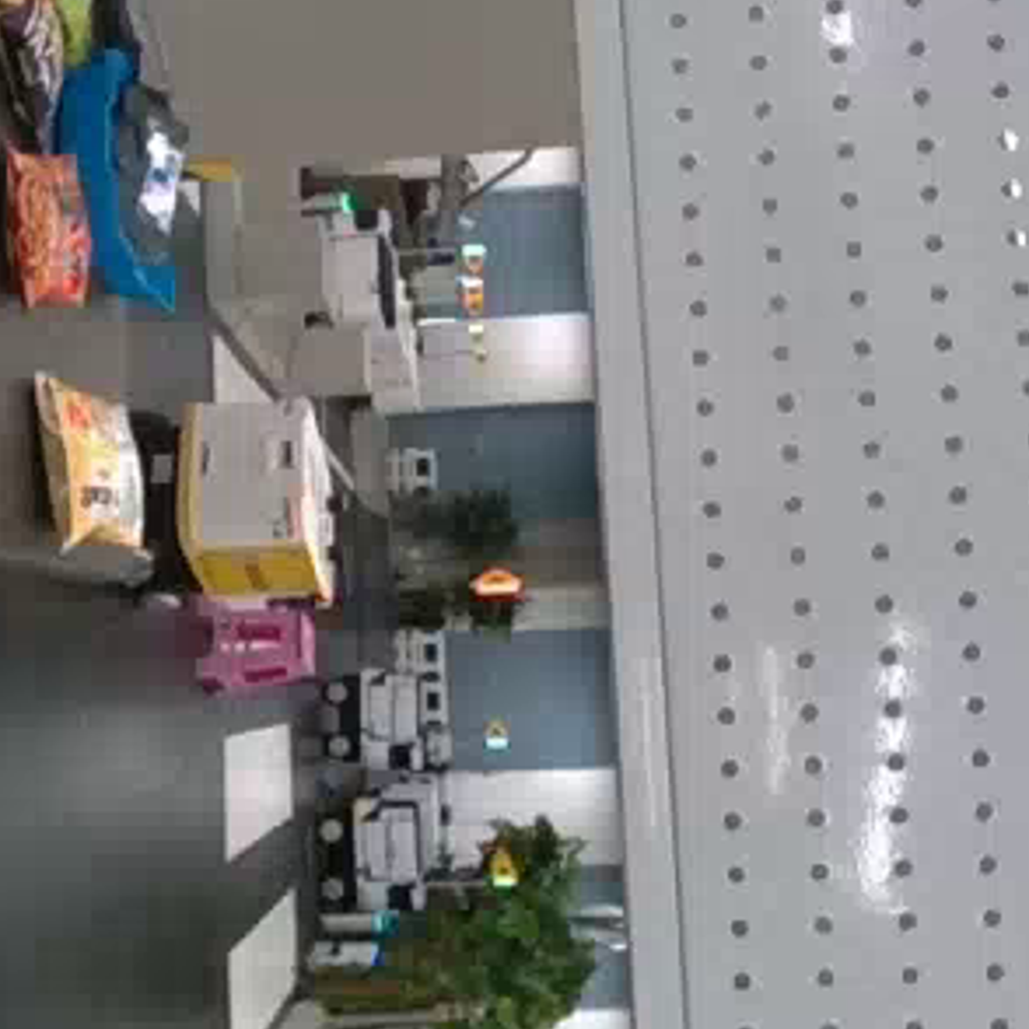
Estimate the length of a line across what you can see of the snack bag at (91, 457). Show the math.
Actual span ≈ 16.4 cm
Opposite edges: (82, 394), (104, 539)
Apparent span = √((104 - 82)² + (539 - 394)²) = 147 px
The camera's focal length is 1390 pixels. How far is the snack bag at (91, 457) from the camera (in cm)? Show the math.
Depth = focal length · actual span / apparent span = 1390 · 16.4 / 147 = 155.1 cm
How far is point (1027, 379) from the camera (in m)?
0.42
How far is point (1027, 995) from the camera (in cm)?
39.6
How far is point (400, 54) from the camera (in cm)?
207.5
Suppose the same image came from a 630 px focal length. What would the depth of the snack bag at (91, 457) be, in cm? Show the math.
Depth = focal length · actual span / apparent span = 630 · 16.4 / 147 = 70.3 cm
